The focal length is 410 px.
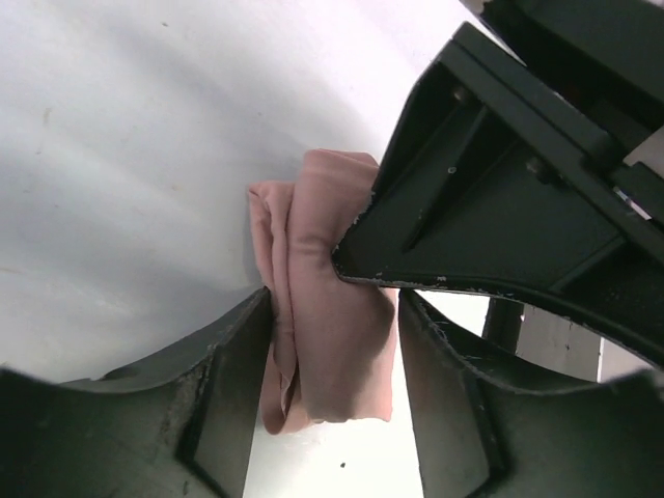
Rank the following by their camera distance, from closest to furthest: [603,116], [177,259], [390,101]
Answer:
[603,116]
[177,259]
[390,101]

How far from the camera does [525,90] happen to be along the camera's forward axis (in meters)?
0.081

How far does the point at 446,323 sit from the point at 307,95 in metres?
0.117

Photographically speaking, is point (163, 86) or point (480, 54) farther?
point (163, 86)

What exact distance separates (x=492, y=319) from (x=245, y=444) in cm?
19.9

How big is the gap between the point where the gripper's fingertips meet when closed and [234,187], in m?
0.055

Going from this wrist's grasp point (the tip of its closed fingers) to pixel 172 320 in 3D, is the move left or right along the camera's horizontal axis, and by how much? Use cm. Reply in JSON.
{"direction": "left", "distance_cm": 5.2}

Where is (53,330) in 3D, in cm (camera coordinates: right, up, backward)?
(-8.0, -2.2, -11.3)

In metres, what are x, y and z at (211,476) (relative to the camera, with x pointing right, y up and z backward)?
(-0.026, -0.047, -0.083)

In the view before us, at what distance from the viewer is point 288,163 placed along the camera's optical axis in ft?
0.547

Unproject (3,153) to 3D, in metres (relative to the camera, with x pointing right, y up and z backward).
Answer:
(-0.091, 0.027, -0.110)

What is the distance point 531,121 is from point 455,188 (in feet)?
0.089

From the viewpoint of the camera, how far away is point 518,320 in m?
0.266

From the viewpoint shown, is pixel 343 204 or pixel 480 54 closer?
pixel 480 54

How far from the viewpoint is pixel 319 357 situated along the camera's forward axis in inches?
5.53

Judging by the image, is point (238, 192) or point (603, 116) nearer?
point (603, 116)

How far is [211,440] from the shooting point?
0.273 ft

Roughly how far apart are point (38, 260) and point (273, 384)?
0.084m

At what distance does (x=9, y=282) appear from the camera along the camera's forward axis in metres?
0.108

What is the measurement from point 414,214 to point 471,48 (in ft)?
0.147

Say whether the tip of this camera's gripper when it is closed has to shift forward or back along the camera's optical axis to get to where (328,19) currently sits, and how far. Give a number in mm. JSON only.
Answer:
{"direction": "forward", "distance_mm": 38}

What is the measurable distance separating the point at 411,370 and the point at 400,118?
0.074 meters

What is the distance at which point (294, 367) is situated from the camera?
14.6 centimetres

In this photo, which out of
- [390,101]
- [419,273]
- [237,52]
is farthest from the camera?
[390,101]

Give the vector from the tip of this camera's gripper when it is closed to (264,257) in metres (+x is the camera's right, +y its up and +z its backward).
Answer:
(-0.025, 0.016, 0.000)

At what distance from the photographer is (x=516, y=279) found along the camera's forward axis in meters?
0.089

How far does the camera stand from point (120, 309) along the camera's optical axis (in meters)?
0.124
